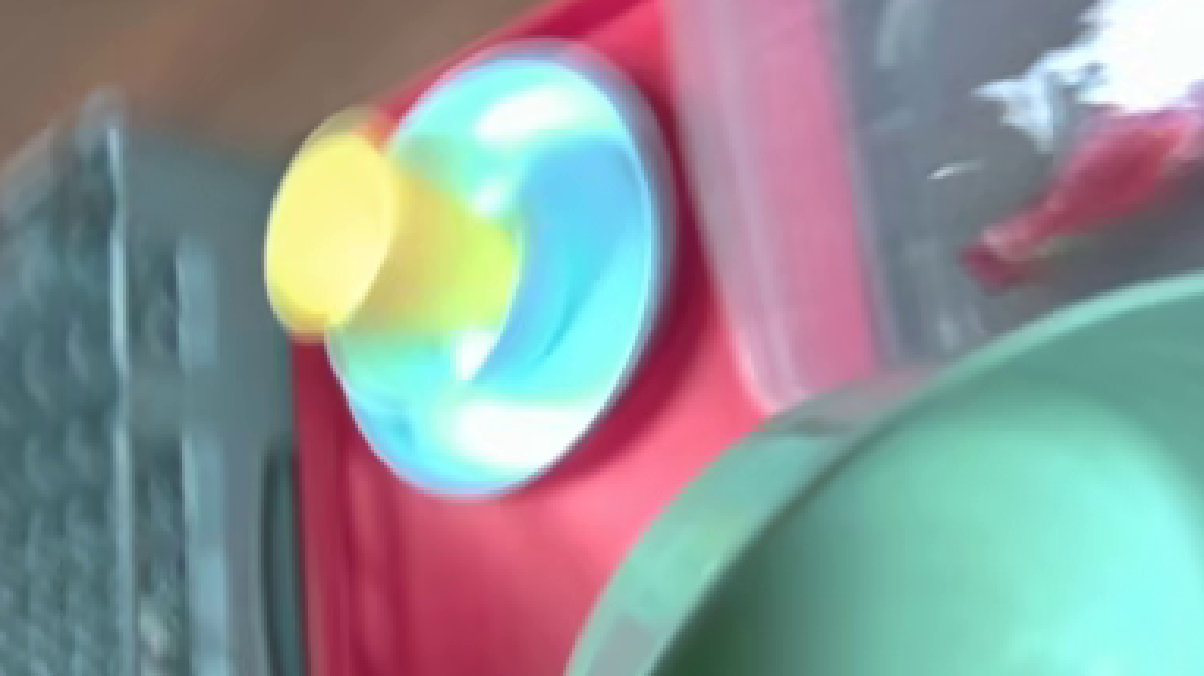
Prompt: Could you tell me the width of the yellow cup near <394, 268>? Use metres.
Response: 0.097 metres

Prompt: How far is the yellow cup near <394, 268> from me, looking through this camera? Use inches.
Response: 14.9 inches

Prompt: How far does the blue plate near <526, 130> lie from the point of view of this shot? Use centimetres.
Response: 43.2 centimetres

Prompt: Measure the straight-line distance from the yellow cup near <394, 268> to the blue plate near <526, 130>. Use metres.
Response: 0.100 metres

